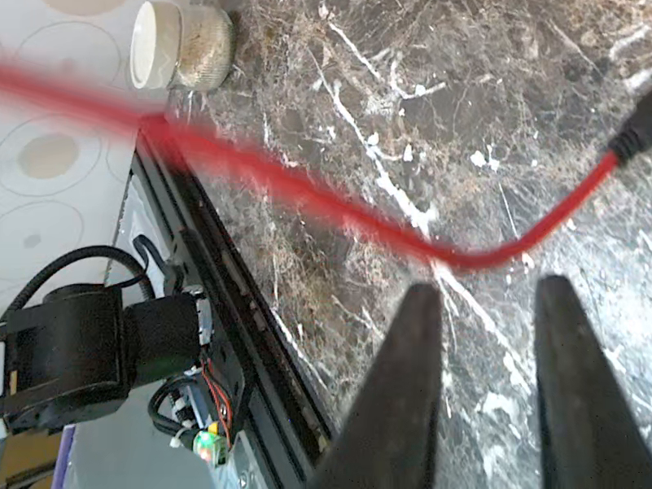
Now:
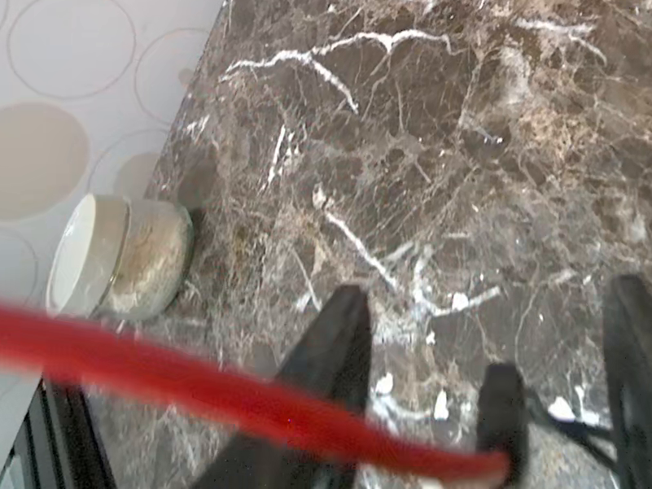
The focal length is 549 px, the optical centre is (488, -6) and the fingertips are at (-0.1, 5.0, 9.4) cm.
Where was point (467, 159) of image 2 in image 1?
out of view
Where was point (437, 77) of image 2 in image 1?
out of view
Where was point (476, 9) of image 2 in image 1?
out of view
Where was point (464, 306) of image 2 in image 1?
[422, 93]
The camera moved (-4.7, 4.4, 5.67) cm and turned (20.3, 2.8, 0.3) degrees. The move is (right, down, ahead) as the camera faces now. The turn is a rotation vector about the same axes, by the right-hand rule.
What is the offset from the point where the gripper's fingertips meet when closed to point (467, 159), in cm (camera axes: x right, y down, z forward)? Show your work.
Same point in image 1: out of view, so can't triangulate
Estimated depth ≈ 28.1 cm
Right of the camera ≈ -1.0 cm
Down from the camera ≈ 7.9 cm
Offset = (right, down, depth) - fingertips = (-1.0, 7.9, 28.1) - (-0.1, 5.0, 9.4) = (-0.9, 2.9, 18.7) cm
Is that point where the fingertips would close? no
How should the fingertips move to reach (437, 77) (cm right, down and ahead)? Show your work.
Same point in image 1: out of view, so can't triangulate
Estimated depth ≈ 31.8 cm
Right of the camera ≈ -2.9 cm
Down from the camera ≈ 4.5 cm
Offset = (right, down, depth) - fingertips = (-2.9, 4.5, 31.8) - (-0.1, 5.0, 9.4) = (-2.8, -0.5, 22.4) cm
Is that point where the fingertips would close? no
